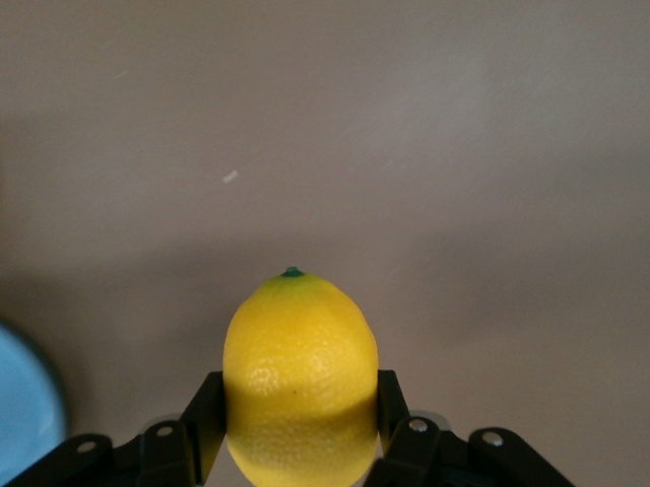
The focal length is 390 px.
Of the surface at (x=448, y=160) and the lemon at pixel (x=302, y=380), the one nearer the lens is the lemon at pixel (x=302, y=380).
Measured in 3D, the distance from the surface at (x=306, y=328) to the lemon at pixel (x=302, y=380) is 1.8 centimetres.
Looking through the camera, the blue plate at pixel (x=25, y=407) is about 28.4 centimetres away.
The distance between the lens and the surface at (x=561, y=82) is 28.9 centimetres.
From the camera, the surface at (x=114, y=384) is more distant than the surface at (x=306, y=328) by 18.4 centimetres.
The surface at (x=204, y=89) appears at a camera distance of 28.9 centimetres.
